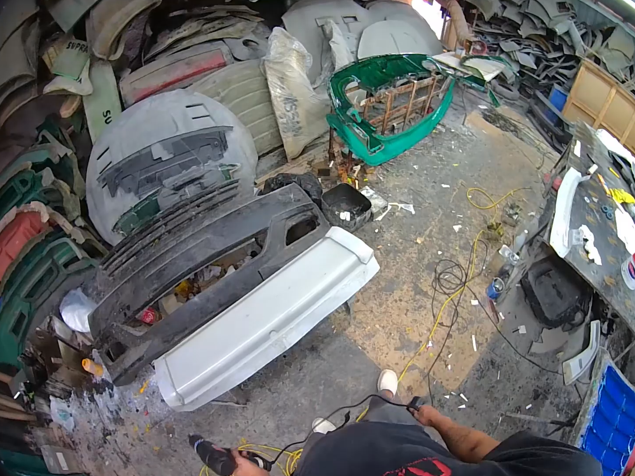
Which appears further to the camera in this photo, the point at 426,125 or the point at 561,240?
the point at 426,125

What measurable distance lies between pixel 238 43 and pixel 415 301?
2.671 meters

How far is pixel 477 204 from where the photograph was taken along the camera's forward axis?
2.071 m

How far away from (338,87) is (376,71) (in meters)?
0.579

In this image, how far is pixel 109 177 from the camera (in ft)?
5.122

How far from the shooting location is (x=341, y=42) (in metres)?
2.493

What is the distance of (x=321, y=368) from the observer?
4.705 feet

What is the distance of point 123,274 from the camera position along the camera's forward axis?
4.058 ft

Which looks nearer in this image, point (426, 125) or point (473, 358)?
point (473, 358)

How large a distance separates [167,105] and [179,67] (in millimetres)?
400

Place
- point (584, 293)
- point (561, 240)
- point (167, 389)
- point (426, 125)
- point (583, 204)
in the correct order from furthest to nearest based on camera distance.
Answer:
point (426, 125), point (584, 293), point (583, 204), point (561, 240), point (167, 389)

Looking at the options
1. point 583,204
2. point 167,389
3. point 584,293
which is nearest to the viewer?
point 167,389

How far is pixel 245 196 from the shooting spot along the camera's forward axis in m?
1.553

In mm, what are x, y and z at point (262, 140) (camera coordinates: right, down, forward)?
(-506, -861, 2276)

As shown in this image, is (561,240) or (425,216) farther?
(425,216)

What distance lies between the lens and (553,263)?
154.5cm

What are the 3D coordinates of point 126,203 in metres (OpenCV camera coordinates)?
(-1.521, -0.253, 1.725)

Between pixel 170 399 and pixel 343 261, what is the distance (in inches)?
33.60

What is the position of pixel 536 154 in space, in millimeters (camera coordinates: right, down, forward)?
(2858, -1104, 2555)

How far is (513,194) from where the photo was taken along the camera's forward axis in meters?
2.129

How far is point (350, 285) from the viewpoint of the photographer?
41.89 inches

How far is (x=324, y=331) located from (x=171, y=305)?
1.066 meters

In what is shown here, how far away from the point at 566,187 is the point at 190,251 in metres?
2.099
